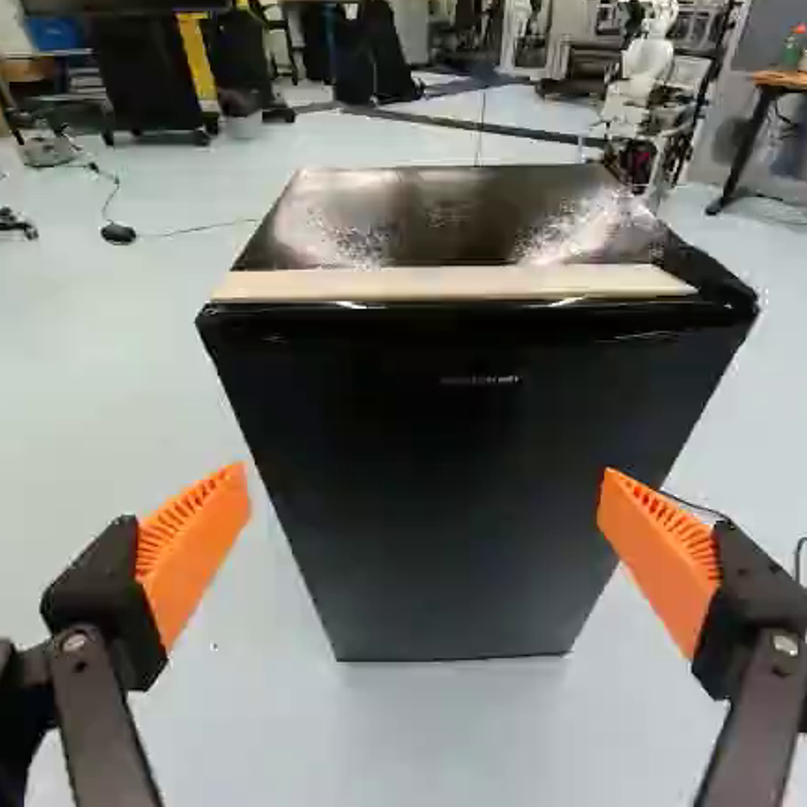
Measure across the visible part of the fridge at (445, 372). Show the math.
Actual size: about 79.9 cm
Edge pixels: (313, 605), (565, 162)
Size in pixels = sqrt((565 - 313)^2 + (605 - 162)^2) = 510 px
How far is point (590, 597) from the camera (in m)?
0.729
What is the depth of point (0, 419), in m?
1.397
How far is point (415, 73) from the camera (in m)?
7.096
